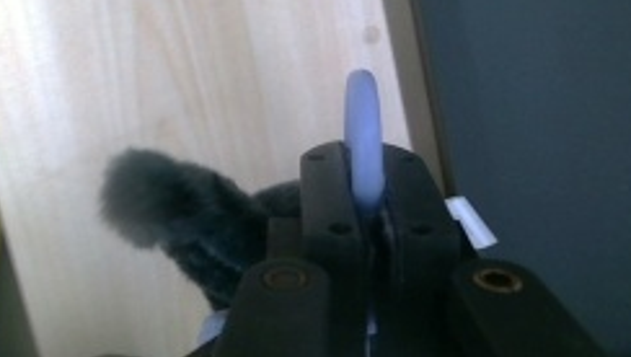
Is the spot at pixel (562, 143) more than 90 millimetres from where the picture was taken? (yes/no)
Yes.
I'd like to know the distance between the spot at pixel (562, 143) and the spot at pixel (590, 120). Use mm. Roughly is fine.
12 millimetres.
Estimate depth: the spot at pixel (598, 236). Use mm. Roughly is fine.
207 millimetres.
Camera-to-spot at pixel (590, 120) range (mm)? Roughly is fine.
198 millimetres.
Range to the spot at pixel (389, 37) (mm)? Roughly is fine.
195 millimetres.
From where this photo was taken, how far away is the spot at pixel (583, 14) (mm)? Roughly is fine.
190 millimetres.
Say the depth of the spot at pixel (50, 355). Use mm. Roughly is fine.
228 millimetres.
Find the depth of the spot at pixel (91, 148). Use mm. Roughly is fine.
207 millimetres.
